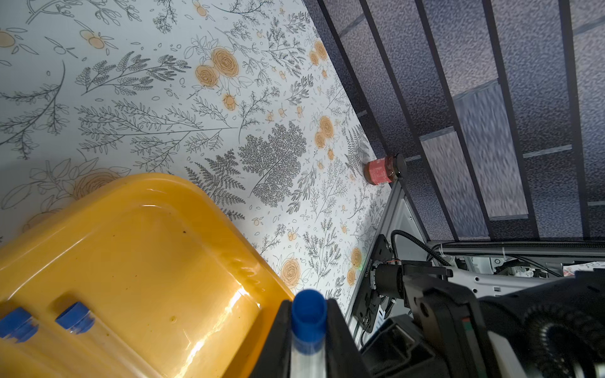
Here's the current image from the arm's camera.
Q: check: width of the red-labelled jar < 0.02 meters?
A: no
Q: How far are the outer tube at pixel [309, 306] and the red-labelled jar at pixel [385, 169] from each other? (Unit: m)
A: 0.438 meters
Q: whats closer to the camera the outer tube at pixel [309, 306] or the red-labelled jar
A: the outer tube
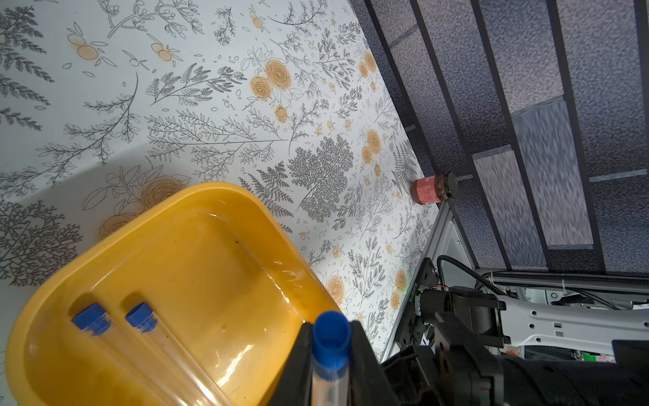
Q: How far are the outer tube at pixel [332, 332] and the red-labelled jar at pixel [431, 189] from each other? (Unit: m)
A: 0.465 meters
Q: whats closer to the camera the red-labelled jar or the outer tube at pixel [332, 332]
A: the outer tube
